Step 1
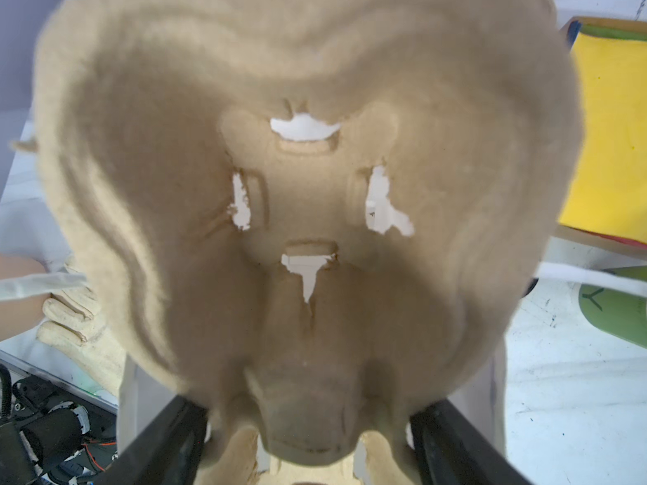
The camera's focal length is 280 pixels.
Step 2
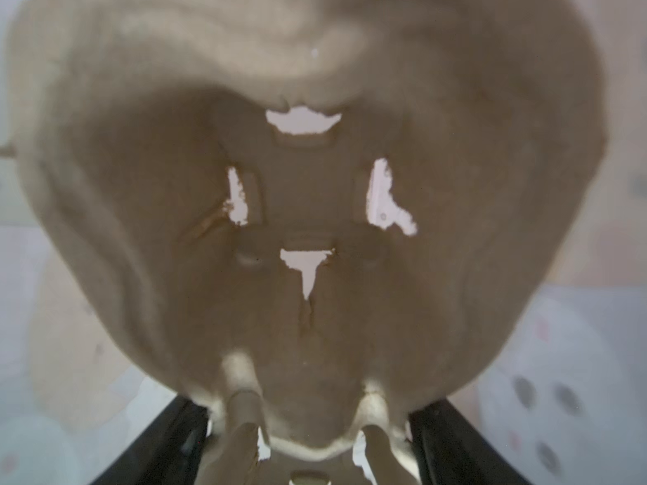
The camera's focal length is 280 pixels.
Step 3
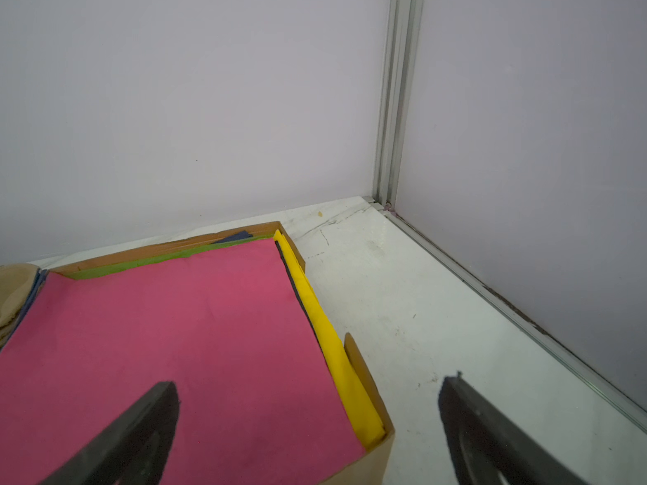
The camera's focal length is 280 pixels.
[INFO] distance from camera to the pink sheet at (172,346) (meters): 0.174
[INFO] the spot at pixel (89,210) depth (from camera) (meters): 0.347
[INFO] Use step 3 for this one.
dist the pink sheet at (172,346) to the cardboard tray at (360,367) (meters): 0.119
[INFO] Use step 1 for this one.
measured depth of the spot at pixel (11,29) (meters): 0.390
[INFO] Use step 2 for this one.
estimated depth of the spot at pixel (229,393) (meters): 0.083
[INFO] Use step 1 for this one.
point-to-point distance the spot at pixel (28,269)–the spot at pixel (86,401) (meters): 0.195
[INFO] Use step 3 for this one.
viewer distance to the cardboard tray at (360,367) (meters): 0.168
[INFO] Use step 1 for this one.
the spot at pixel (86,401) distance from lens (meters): 0.379
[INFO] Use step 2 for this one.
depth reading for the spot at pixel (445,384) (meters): 0.080
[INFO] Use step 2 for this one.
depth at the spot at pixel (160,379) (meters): 0.074
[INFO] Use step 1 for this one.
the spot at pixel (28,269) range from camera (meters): 0.372
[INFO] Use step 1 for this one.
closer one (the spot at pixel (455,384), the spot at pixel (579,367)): spot at pixel (455,384)
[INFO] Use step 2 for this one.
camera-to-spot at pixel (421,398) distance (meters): 0.080
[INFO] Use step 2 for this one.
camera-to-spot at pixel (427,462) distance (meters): 0.079
